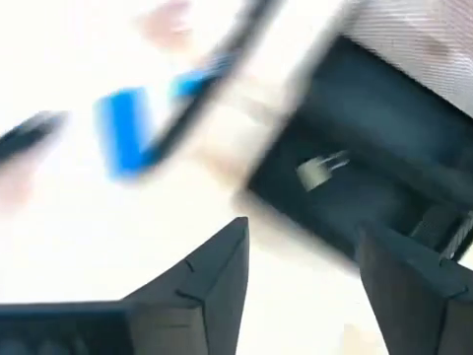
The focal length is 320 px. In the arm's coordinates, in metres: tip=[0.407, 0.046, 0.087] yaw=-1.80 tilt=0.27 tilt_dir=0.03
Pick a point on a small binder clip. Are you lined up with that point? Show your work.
Small binder clip: at (314, 171)
Where the gripper would land: (306, 192)
Gap right in the picture ≈ 0.005 m
Gap up in the picture ≈ 0.014 m
Picture right, in the arm's axes = (cos(yaw), sin(yaw)) = (cos(-1.80), sin(-1.80)) = (-0.227, -0.974)
Picture up, in the arm's axes = (-sin(yaw), cos(yaw)) = (0.974, -0.227)
Move = gap right * picture right + gap up * picture up = 0.005 * (-0.227, -0.974) + 0.014 * (0.974, -0.227) = (0.013, -0.008) m
Target = tip + move = (0.407, 0.046) + (0.013, -0.008) = (0.420, 0.038) m
Distance to move = sqrt(0.013^2 + (-0.008)^2) = 0.015 m
Lined up (within 0.02 m)? 0.015 < 0.02, so yes
